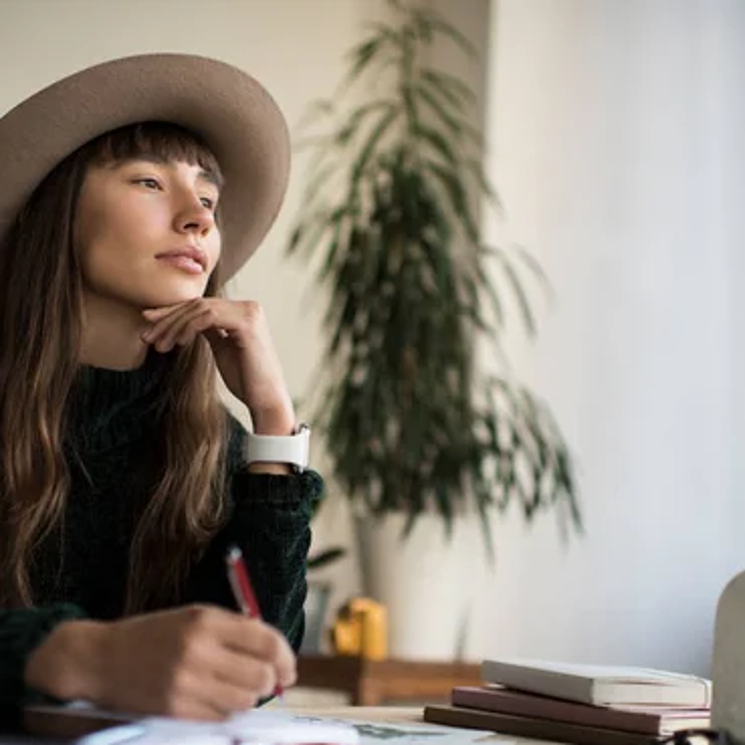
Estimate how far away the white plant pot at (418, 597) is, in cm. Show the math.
Opposite edges: (424, 517), (424, 660)
Actual span: about 33.6 cm
Apparent span = 660 - 517 = 143 px
Focal length: about 1440 px
Depth = focal length * actual span / apparent span = 1440 * 33.6 / 143 = 338.3 cm
